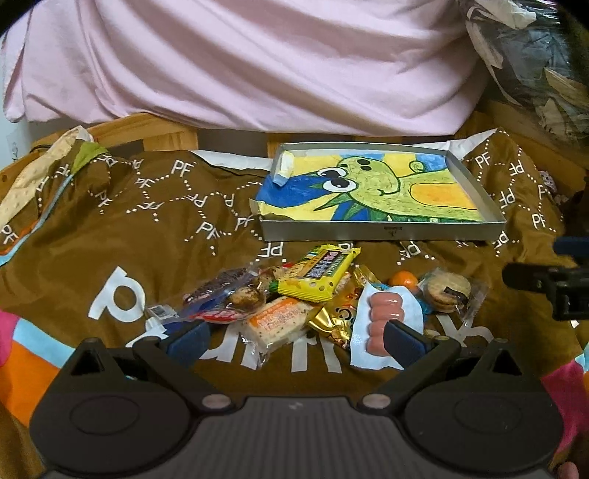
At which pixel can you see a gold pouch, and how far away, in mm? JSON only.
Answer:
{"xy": [337, 316], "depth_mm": 231}

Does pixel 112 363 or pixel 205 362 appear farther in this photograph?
pixel 205 362

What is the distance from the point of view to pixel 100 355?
0.068 metres

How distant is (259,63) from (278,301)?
40.0 cm

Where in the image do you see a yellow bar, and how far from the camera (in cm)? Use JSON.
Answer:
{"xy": [318, 275], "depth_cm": 24.7}

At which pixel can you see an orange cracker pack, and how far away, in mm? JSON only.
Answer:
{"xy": [278, 324], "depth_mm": 220}

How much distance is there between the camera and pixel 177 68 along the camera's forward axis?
1.238ft

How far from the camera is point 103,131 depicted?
1.384 ft

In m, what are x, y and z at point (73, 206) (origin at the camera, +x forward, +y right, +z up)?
(0.270, -0.298, 0.066)

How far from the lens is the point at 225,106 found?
0.429 meters

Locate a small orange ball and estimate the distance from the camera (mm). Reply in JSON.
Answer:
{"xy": [404, 276], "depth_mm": 275}

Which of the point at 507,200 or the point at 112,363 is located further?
the point at 507,200

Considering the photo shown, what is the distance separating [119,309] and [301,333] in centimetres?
17.0

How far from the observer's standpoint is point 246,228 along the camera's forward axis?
0.379 meters

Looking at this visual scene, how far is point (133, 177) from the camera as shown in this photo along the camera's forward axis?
37.5 centimetres

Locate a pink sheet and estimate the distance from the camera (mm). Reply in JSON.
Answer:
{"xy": [257, 62], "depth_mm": 381}

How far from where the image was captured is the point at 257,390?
0.184 m

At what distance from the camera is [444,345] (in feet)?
0.279

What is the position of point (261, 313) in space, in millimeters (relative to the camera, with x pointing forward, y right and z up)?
(225, -29, -48)

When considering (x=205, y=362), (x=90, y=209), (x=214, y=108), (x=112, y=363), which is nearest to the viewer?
(x=112, y=363)

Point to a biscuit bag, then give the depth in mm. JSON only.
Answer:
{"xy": [447, 289], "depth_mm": 239}

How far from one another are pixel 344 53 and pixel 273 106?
0.191 metres

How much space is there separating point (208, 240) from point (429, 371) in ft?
1.035
